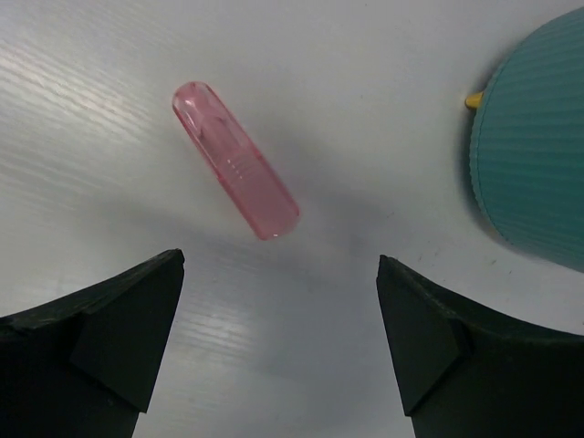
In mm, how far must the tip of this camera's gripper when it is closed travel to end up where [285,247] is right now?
53

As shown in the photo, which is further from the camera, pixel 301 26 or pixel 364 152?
pixel 364 152

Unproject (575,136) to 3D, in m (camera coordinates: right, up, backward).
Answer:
(0.118, 0.036, -0.147)

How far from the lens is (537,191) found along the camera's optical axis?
170mm

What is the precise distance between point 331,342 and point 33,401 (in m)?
0.179

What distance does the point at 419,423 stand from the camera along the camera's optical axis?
98 millimetres

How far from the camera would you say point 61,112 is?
15.7cm

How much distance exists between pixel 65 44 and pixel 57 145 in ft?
0.142

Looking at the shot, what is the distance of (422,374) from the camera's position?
0.096 metres

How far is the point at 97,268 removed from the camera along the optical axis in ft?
0.574

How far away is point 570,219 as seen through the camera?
16.1 centimetres

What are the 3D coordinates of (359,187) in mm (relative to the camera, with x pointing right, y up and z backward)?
(39, 20, -208)

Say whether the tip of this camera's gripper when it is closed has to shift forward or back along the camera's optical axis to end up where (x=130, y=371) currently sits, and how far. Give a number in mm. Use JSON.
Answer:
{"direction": "back", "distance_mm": 45}

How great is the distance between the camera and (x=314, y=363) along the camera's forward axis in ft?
0.735

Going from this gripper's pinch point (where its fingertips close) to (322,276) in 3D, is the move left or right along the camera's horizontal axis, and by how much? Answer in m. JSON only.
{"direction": "right", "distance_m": 0.024}

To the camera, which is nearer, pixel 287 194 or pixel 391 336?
pixel 391 336

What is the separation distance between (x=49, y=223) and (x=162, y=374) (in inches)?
3.87

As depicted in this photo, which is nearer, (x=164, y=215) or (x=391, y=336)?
(x=391, y=336)

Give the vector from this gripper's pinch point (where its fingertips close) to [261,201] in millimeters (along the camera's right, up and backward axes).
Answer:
(-9, 27, -33)

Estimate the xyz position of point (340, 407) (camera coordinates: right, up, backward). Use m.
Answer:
(0.032, -0.123, -0.237)

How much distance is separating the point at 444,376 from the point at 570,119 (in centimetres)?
13.2

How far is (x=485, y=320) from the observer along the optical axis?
7.9 cm

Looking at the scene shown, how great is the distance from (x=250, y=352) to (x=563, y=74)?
0.207m

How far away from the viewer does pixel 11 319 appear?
7.7 cm

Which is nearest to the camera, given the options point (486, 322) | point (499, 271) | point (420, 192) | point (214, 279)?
point (486, 322)

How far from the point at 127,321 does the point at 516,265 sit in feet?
0.863

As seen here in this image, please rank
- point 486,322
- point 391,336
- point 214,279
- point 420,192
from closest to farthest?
point 486,322, point 391,336, point 214,279, point 420,192
